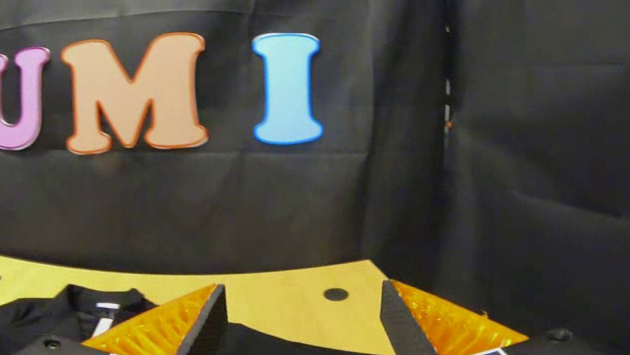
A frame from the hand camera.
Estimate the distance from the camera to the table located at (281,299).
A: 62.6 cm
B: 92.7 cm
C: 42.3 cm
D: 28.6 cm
A
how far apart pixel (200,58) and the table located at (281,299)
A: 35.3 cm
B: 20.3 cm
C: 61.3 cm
C
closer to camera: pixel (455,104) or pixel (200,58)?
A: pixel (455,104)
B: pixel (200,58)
B
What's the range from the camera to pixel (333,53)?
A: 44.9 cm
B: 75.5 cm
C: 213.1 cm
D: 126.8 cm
B
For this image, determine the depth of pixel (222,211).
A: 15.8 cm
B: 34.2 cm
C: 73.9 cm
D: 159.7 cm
C
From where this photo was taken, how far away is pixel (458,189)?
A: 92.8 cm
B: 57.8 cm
A
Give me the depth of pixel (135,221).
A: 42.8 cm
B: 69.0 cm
B
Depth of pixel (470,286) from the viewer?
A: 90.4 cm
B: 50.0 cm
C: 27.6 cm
A
